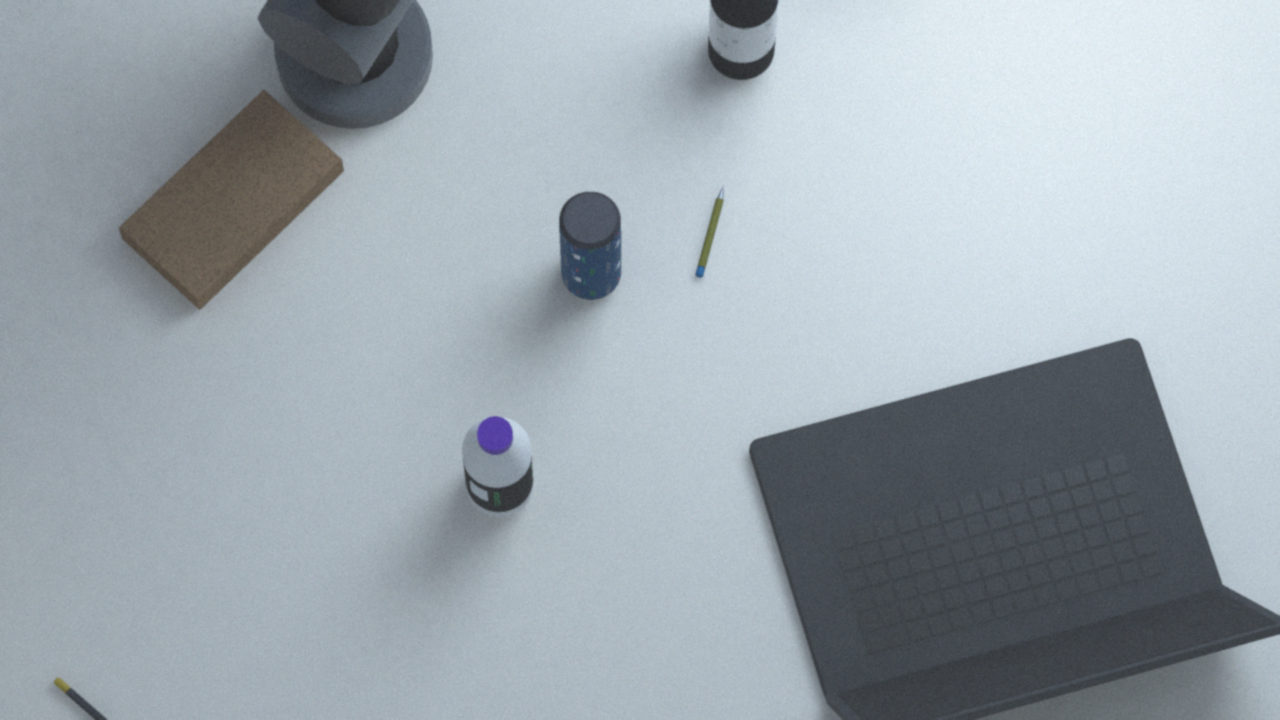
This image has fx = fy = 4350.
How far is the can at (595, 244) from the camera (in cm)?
369.8
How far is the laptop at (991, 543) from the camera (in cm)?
376.6
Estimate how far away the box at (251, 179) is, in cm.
386.7
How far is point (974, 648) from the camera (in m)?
3.70
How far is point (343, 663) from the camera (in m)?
3.71
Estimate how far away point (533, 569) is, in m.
3.73
